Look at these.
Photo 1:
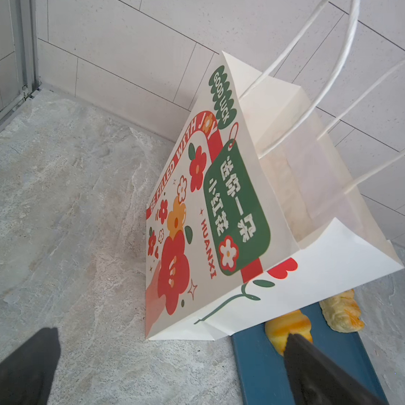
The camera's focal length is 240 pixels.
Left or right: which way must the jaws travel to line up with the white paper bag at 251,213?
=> The white paper bag at 251,213? right.
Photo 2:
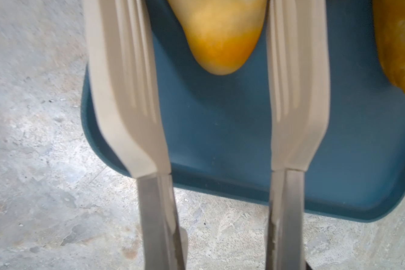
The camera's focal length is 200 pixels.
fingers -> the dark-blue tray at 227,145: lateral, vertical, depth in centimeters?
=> It's 0.4 centimetres to the right, 1.8 centimetres up and 6.4 centimetres forward.
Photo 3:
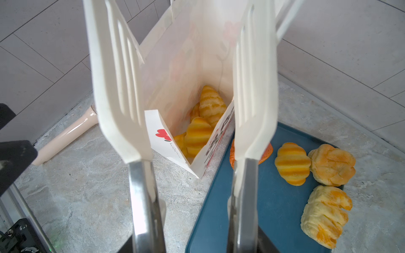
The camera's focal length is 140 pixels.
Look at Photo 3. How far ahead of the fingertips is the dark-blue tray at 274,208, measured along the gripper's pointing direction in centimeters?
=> 15.8 centimetres in the pointing direction.
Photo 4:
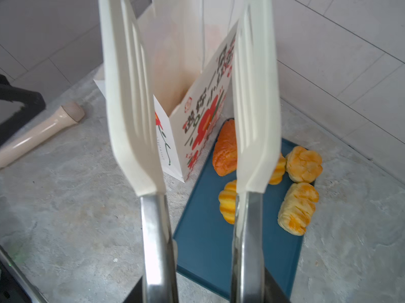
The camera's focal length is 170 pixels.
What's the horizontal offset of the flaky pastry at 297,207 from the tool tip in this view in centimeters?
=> Roughly 21.1 centimetres to the right.
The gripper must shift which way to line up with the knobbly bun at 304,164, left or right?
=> The knobbly bun at 304,164? right.
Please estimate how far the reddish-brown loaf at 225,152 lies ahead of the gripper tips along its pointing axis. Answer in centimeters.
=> About 31.2 centimetres.
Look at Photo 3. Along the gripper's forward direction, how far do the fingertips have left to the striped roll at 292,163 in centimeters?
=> About 18.5 centimetres.
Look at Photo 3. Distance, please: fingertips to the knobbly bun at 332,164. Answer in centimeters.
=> roughly 36.6 centimetres
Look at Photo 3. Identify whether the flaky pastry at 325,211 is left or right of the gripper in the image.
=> Should be right.
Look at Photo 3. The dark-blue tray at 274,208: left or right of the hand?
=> Right, that's it.
